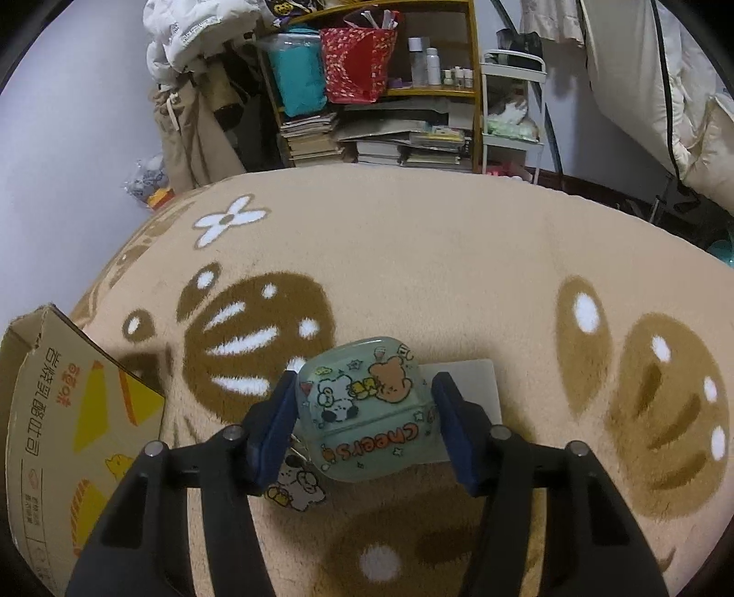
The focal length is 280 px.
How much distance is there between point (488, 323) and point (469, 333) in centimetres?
1.4

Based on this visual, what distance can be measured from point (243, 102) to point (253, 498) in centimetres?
119.3

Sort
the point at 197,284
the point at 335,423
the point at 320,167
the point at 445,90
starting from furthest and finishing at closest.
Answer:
the point at 445,90 > the point at 320,167 > the point at 197,284 > the point at 335,423

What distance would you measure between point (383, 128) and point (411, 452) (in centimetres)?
97.0

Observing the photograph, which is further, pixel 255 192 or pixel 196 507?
pixel 255 192

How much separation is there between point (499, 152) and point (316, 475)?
1.09 meters

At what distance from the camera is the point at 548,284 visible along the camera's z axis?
0.553ft

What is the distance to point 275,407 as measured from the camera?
8.8 cm

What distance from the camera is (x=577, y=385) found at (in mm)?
123

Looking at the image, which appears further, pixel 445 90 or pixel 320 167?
pixel 445 90

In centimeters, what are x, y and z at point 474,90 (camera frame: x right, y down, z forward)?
(32.5, -63.9, 61.7)

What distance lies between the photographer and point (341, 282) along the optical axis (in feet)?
0.64

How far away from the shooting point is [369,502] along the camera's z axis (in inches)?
4.35

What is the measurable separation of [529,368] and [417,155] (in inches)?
36.43

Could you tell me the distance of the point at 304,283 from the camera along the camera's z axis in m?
0.20

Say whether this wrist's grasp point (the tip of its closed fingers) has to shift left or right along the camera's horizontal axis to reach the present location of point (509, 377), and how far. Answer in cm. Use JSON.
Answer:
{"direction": "right", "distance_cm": 7.7}

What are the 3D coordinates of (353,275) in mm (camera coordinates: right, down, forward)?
(-8, -21, 197)

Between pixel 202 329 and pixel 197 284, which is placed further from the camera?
pixel 197 284

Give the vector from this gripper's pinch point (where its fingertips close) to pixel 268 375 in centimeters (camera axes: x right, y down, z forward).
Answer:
(-5.9, 0.5, 2.9)

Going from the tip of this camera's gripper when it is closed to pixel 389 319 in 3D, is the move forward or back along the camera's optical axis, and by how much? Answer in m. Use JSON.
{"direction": "forward", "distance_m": 0.042}

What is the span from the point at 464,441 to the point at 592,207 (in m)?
0.31

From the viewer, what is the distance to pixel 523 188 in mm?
251

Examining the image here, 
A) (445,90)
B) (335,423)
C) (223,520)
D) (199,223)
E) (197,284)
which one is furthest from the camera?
(445,90)

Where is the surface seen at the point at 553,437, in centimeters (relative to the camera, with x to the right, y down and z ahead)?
(9.7, 6.8, 11.1)

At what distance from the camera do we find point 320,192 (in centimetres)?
28.5

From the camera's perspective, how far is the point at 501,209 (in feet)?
0.75

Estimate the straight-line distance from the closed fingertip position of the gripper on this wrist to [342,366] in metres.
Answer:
0.03
